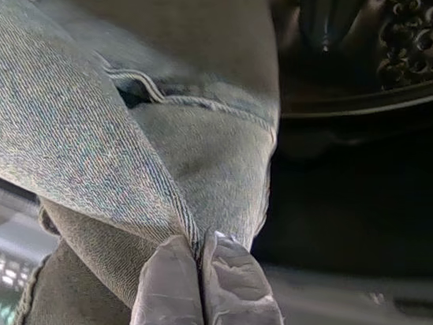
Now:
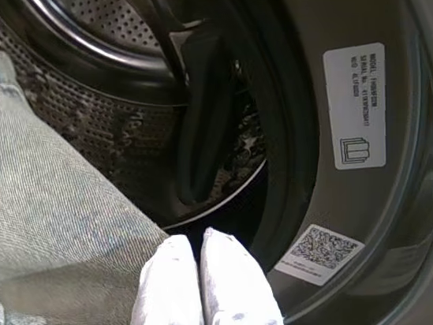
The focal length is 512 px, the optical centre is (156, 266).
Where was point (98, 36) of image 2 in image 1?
out of view
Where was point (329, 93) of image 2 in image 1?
out of view
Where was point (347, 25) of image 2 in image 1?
out of view
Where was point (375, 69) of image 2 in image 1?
out of view
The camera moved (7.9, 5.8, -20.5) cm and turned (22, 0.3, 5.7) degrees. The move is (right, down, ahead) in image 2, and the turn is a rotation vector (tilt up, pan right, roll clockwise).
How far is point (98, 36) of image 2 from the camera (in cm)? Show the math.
Match in image 1: out of view, so can't triangulate
Depth ~ 83.4 cm
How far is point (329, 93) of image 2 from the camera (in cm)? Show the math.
Match in image 1: out of view, so can't triangulate
Depth ~ 27.3 cm
